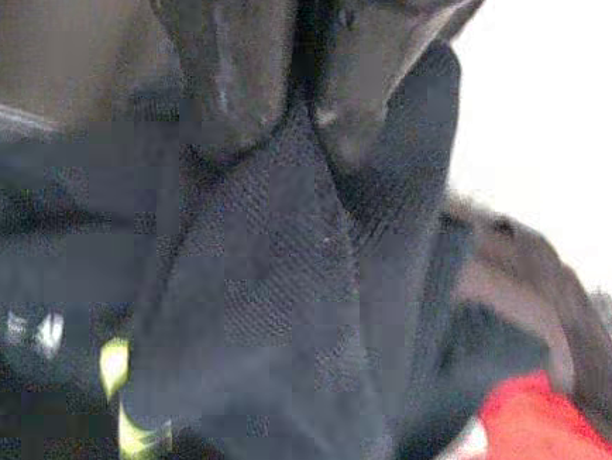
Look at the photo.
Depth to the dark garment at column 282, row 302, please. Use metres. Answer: 0.088 m
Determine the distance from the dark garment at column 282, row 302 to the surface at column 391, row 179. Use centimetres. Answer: 2.9 cm
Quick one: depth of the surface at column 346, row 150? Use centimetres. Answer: 8.5 cm
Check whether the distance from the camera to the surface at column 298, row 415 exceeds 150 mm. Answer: No
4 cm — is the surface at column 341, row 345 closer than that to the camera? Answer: No
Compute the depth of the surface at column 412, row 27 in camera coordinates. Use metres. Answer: 0.062 m
